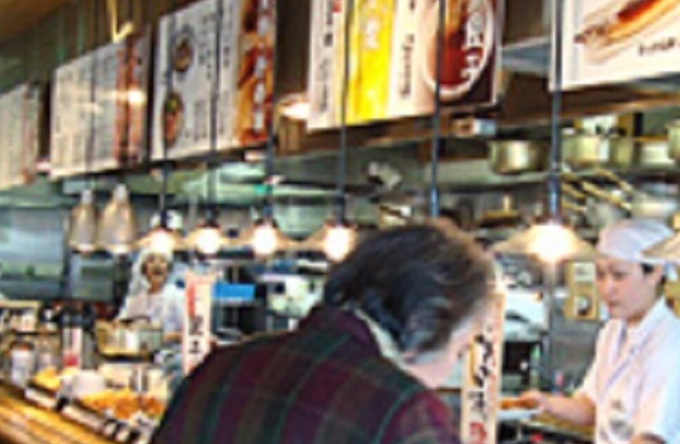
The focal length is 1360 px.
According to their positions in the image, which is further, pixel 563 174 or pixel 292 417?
pixel 563 174

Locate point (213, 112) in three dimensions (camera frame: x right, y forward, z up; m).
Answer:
(-0.68, 7.52, 0.59)

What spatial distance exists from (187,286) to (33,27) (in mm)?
6452

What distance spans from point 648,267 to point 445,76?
1.03 meters

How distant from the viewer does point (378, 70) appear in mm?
5635

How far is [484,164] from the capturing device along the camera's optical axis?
1007cm

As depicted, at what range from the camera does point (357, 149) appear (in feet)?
22.7

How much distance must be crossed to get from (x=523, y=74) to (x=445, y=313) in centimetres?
315

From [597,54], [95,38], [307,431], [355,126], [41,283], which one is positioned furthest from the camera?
[41,283]

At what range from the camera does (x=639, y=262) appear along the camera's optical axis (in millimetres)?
4874

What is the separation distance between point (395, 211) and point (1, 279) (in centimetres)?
858

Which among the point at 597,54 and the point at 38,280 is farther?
the point at 38,280

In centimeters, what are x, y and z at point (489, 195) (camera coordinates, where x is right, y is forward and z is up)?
(117, 1061, 21)

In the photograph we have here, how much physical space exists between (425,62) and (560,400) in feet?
4.63

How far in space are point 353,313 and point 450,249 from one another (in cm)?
20

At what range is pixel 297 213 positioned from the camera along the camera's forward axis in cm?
1413

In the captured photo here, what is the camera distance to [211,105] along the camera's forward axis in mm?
7552

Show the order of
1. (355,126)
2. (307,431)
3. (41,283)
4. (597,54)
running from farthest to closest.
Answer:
(41,283) > (355,126) > (597,54) > (307,431)

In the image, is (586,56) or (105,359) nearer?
(586,56)

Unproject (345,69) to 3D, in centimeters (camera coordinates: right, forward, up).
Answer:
(3, 581, 64)

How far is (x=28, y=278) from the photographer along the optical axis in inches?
690

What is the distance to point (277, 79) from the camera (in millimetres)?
6942

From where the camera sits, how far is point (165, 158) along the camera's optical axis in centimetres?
824
